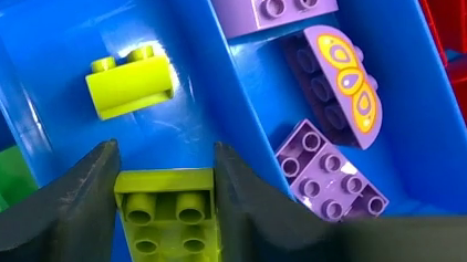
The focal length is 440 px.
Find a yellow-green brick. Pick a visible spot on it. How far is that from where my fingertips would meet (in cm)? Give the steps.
Where the fingertips would meet: pixel (166, 151), depth ≈ 14.9 cm
Yellow-green brick: pixel (131, 86), depth ≈ 16.6 cm
Forward = object depth - fingertip depth = 16.6 - 14.9 = 1.7 cm
Right of the fingertips ≈ -1.4 cm
Down from the fingertips ≈ -2.3 cm
Total distance = sqrt(forward^2 + right^2 + down^2) = sqrt(1.7^2 + (-1.4)^2 + (-2.3)^2) = 3.2 cm
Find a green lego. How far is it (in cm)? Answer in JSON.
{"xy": [167, 210], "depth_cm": 13.3}
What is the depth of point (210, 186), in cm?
12.8
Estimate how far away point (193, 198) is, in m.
0.128
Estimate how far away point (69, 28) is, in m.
0.199
